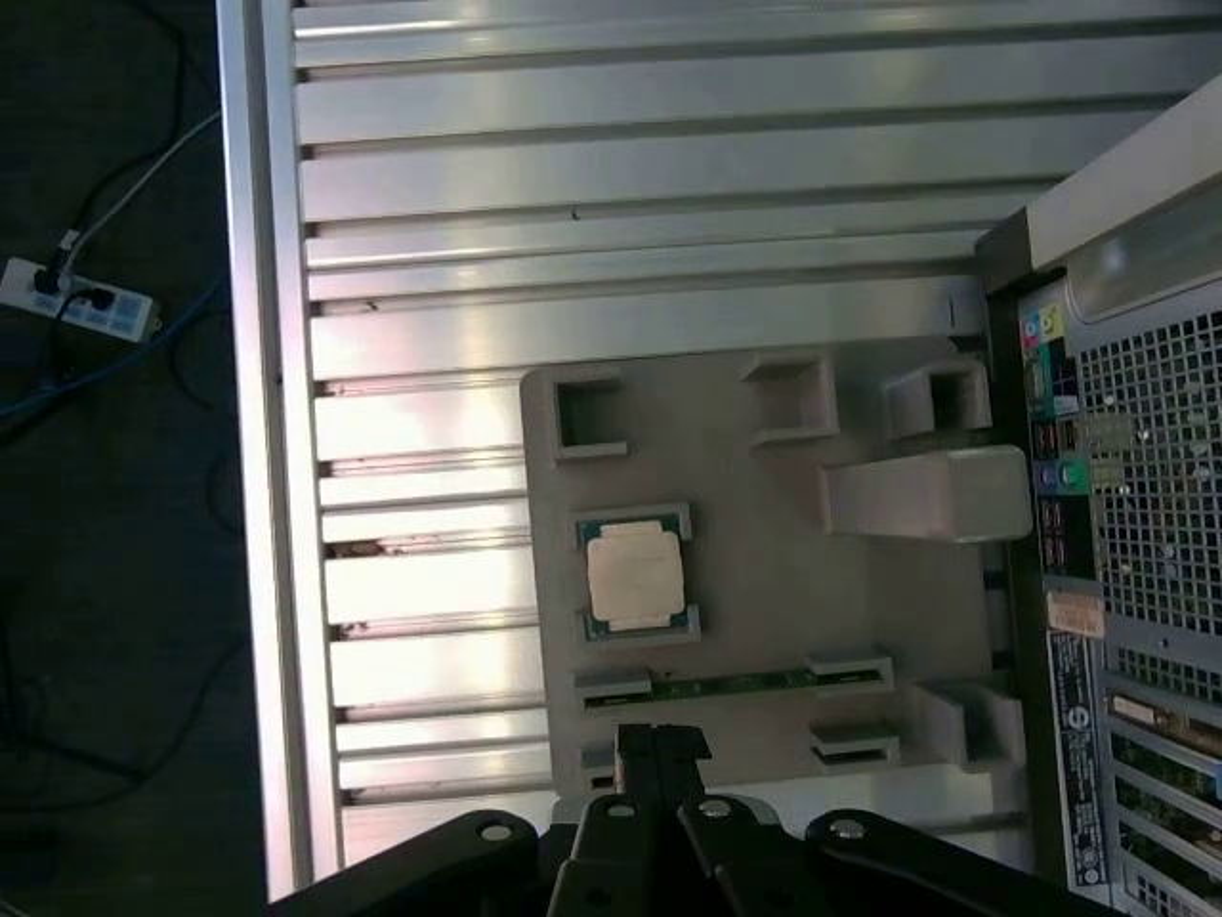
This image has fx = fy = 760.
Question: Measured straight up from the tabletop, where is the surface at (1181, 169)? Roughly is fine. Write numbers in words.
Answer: fourteen centimetres

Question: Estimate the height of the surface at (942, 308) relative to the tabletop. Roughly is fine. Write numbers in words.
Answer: zero centimetres

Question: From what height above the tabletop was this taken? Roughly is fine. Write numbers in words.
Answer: thirty-seven centimetres

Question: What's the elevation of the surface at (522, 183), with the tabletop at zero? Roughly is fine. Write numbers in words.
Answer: zero centimetres

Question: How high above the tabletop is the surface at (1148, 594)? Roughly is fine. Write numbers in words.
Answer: eight centimetres

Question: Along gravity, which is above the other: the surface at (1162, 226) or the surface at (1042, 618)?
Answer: the surface at (1162, 226)

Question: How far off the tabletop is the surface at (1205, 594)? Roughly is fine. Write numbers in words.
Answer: eleven centimetres

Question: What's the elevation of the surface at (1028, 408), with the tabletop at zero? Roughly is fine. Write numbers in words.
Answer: two centimetres

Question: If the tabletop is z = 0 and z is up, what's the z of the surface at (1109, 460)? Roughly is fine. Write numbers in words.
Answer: seven centimetres

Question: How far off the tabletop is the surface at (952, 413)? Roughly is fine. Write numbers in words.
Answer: three centimetres

